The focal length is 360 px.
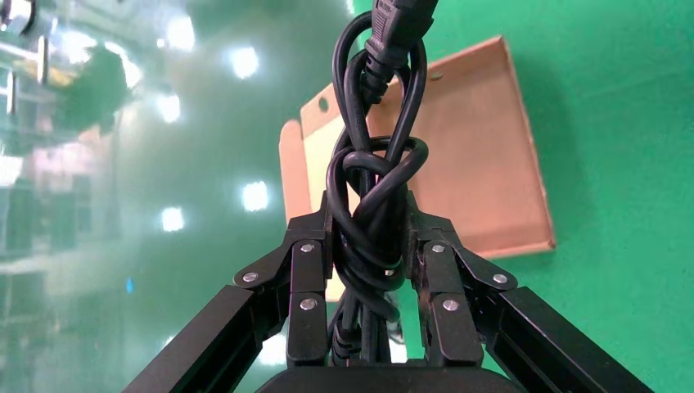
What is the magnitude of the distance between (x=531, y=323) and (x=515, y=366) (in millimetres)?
17

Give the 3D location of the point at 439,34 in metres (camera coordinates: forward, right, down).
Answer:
(0.327, 0.084, -0.153)

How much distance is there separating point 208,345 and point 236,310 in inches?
0.50

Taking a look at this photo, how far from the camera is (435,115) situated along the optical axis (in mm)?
326

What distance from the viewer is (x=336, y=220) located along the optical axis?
0.464 feet

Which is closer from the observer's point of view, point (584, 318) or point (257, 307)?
point (257, 307)

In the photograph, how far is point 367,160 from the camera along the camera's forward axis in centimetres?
13.9

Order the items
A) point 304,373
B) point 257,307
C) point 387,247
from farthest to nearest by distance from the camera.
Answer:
point 387,247 > point 257,307 > point 304,373

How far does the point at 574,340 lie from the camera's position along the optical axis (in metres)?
0.087

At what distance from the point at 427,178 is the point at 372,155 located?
0.197m

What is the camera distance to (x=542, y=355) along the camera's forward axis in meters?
0.090

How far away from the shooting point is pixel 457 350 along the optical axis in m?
0.082

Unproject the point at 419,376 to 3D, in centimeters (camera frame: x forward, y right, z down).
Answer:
(7.1, 1.4, 3.5)

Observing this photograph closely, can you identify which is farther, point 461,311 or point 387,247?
point 387,247

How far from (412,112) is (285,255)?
0.072 metres

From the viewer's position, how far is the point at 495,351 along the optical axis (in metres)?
0.109

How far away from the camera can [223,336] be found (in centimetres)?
9.1
